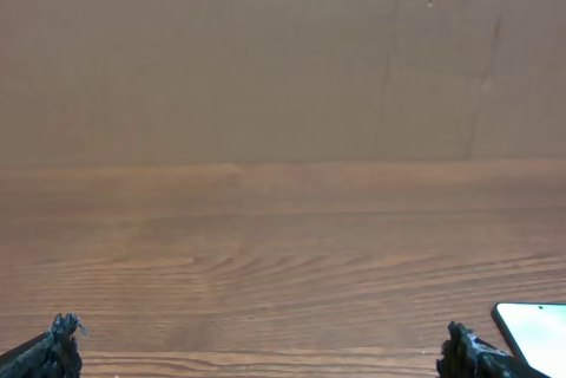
How far should the hand move laterally to line up with the phone? Spell it out.
right by nine inches
Determine the axial distance between the fingertips and the phone. Spell it out.
six inches
